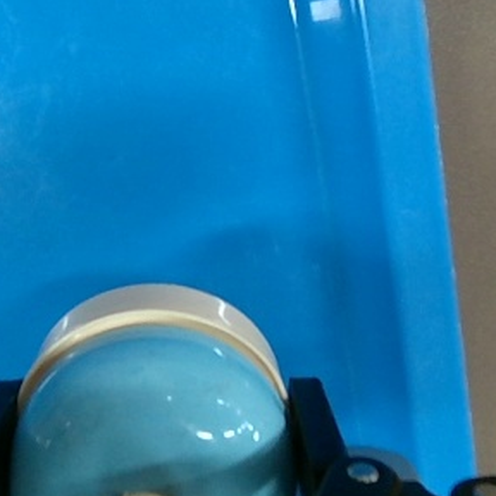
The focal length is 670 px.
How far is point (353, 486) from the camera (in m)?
0.11
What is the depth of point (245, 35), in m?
0.17
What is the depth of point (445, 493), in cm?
17.1
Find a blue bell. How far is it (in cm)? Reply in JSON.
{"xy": [154, 434], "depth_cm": 12.1}
